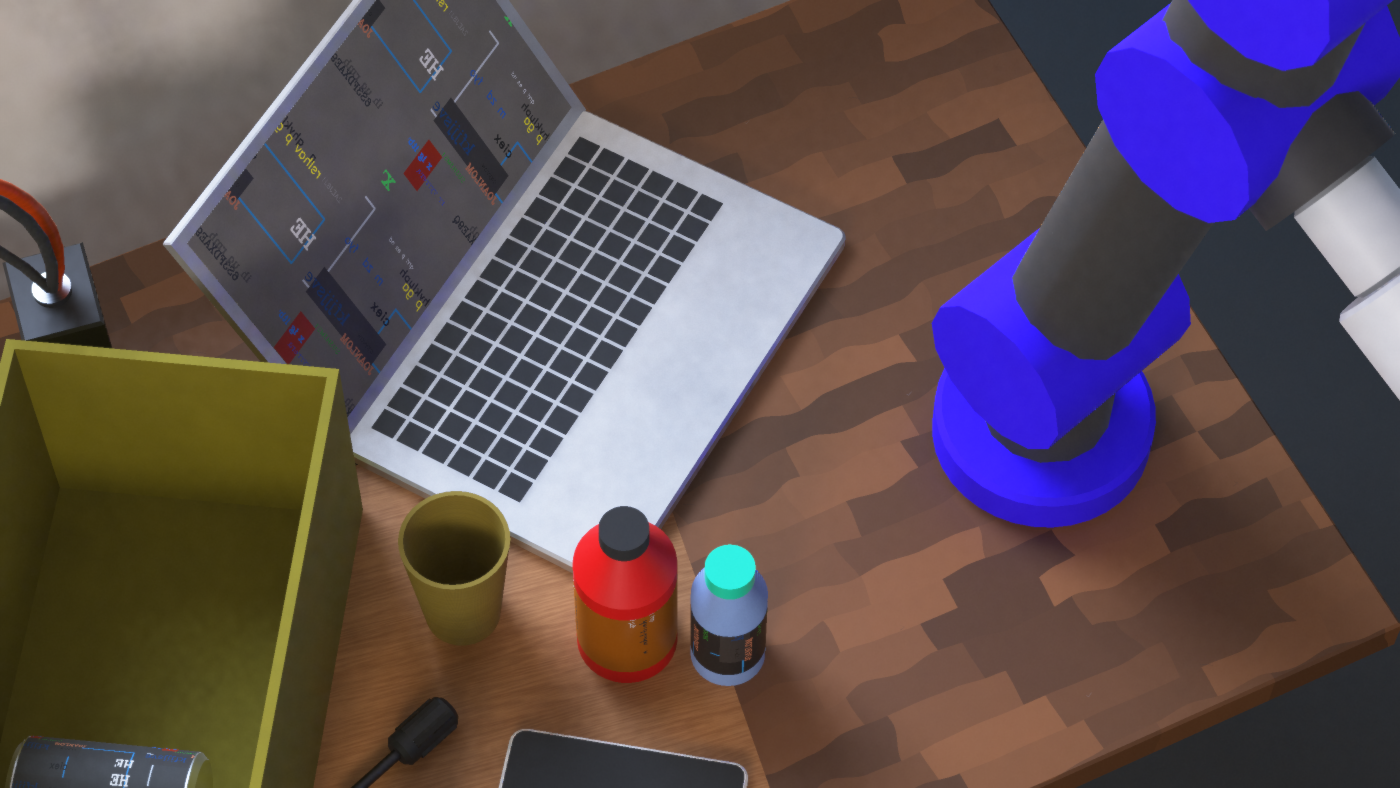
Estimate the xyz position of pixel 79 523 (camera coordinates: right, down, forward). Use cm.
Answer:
(-39.3, 8.2, 208.4)

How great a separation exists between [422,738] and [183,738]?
0.488ft

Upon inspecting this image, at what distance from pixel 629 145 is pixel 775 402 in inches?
8.59

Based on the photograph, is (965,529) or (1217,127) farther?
(965,529)

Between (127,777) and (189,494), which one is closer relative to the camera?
(127,777)

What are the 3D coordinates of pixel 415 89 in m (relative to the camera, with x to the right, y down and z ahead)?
(-0.184, -0.197, 2.130)

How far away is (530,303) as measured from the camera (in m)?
2.160

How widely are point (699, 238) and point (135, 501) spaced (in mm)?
408

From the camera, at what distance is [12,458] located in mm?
1973

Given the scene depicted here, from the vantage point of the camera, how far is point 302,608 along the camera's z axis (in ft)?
6.214

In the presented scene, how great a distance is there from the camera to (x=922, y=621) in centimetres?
205.4

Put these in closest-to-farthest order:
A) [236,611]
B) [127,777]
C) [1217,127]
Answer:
[1217,127] → [127,777] → [236,611]

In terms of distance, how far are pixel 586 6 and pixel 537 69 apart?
0.690 feet

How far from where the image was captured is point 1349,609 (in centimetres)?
206.0

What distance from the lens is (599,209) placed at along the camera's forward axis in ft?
7.211

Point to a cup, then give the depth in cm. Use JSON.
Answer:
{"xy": [457, 556], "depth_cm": 204.3}

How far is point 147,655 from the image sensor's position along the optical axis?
6.679 ft

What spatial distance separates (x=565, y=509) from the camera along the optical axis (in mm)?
2080
